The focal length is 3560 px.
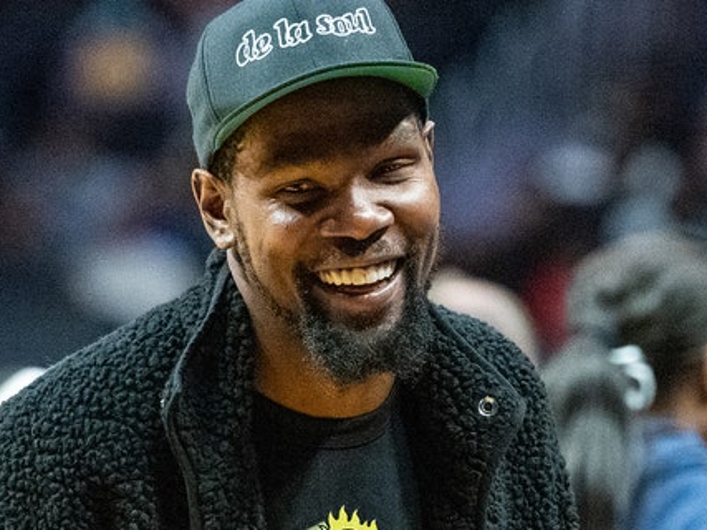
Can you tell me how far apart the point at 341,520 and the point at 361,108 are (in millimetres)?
620

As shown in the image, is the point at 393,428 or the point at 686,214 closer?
the point at 393,428

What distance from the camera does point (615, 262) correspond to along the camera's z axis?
7.71 metres

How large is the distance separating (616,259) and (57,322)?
9469mm

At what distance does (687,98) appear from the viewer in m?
18.3

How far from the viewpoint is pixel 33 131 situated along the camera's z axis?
1843cm

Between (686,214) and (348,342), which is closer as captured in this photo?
(348,342)

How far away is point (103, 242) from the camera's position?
17.3 metres

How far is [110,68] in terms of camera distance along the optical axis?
727 inches

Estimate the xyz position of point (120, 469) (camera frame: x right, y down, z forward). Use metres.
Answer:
(-0.30, 0.26, 4.58)

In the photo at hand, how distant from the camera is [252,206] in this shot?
466 cm

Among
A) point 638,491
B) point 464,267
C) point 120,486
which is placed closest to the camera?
point 120,486

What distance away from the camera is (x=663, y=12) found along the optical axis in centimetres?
1838

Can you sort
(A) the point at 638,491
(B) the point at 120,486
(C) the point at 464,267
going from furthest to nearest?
(C) the point at 464,267 → (A) the point at 638,491 → (B) the point at 120,486

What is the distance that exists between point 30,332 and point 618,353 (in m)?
9.66

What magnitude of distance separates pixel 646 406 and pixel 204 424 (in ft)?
9.03

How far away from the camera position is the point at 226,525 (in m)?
4.63

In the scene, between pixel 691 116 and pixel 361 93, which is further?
pixel 691 116

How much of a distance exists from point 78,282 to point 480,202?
6.58 feet

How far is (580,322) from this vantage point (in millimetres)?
7548

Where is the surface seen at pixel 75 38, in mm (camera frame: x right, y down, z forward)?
(-1456, -1183, 18634)

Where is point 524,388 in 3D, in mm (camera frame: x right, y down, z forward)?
(255, 184, 5311)

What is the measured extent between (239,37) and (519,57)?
44.9 ft
